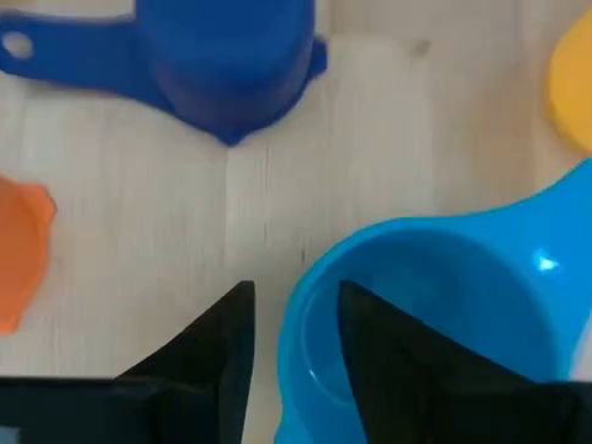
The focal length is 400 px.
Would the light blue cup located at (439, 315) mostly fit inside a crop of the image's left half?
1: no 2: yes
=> 1: no
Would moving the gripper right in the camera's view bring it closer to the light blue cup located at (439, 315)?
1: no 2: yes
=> 2: yes
